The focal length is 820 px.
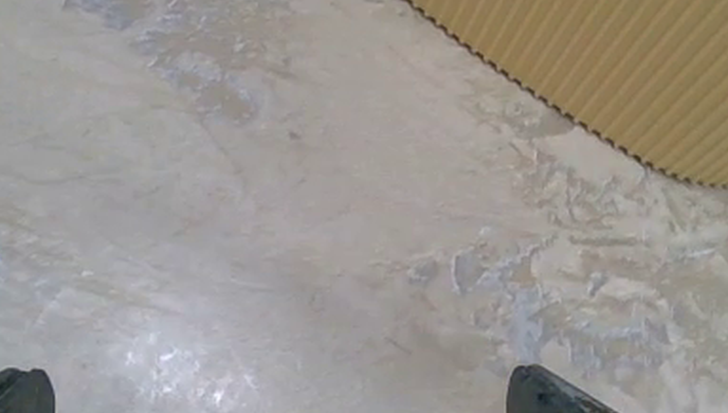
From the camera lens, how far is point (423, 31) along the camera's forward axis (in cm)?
28.6

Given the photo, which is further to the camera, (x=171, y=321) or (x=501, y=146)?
(x=501, y=146)

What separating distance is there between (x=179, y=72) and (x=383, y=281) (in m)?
0.090

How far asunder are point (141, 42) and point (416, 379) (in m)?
0.133

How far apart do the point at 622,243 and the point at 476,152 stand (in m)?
0.054

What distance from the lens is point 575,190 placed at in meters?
0.267

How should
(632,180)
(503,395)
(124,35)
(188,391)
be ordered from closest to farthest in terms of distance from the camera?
(188,391) → (503,395) → (124,35) → (632,180)

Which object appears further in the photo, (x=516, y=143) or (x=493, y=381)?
(x=516, y=143)

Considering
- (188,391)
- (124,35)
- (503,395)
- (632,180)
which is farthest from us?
(632,180)

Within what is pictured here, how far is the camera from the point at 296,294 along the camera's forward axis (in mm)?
221

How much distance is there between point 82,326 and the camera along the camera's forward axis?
201 millimetres

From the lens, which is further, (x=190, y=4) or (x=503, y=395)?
(x=190, y=4)

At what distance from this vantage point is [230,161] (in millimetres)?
238

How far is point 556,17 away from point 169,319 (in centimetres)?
14.8

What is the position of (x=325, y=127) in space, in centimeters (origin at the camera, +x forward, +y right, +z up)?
(25.4, -1.2, 2.4)

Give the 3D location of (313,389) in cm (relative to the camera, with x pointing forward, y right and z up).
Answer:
(20.8, -1.3, -4.7)

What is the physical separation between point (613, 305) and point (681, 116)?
0.063m

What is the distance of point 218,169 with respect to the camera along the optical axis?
236 millimetres

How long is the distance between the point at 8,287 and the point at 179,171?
0.057m

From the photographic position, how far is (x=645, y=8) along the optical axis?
0.784 ft

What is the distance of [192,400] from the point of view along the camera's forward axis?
19.8 cm

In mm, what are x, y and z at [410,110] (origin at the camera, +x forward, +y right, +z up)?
(266, 14, 30)

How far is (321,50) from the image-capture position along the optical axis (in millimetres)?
270
